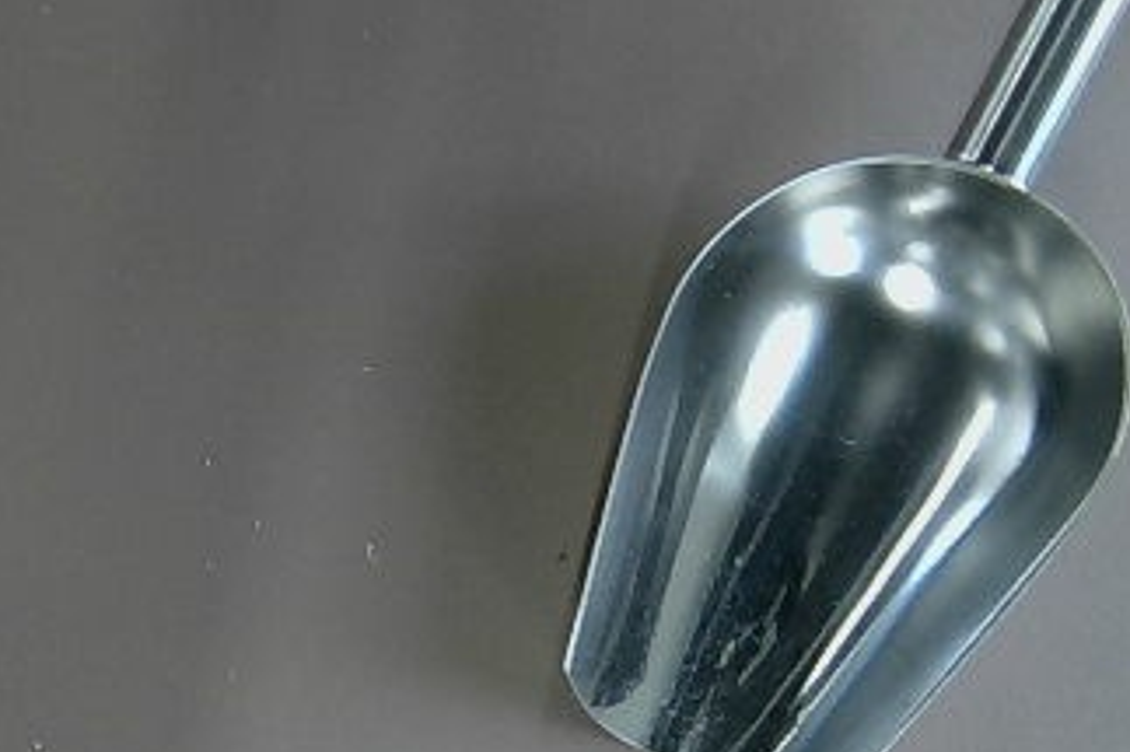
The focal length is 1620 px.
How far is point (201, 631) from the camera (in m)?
0.386
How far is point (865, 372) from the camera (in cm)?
35.0
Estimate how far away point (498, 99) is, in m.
0.376
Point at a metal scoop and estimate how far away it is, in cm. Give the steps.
Location: (879, 396)
Edges: (839, 165), (1128, 387)
Apparent size = √((1128 − 839)² + (387 − 165)²) = 364 px
True size ≈ 7.4 cm
Depth = focal length × true size / apparent size = 1620 × 7.4 / 364 = 32.9 cm
